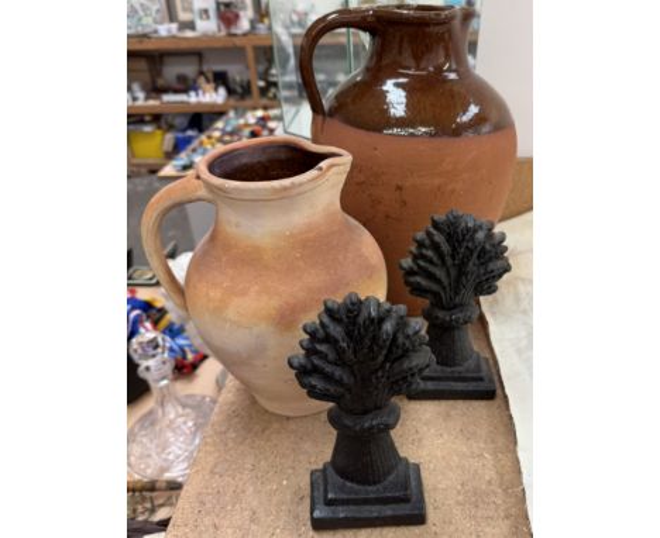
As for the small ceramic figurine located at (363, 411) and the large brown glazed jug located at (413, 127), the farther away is the large brown glazed jug.
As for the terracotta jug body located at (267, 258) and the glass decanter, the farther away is the glass decanter.
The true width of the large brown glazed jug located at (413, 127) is eight inches.
